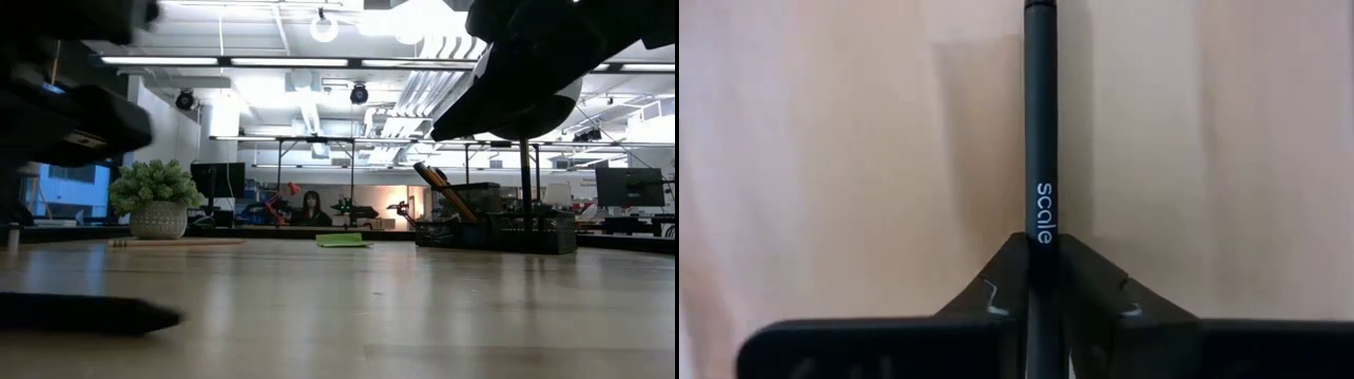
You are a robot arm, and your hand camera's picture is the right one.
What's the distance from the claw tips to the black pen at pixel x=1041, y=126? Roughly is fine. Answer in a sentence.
Right now, the black pen at pixel x=1041, y=126 is 4 cm from the gripper tips.
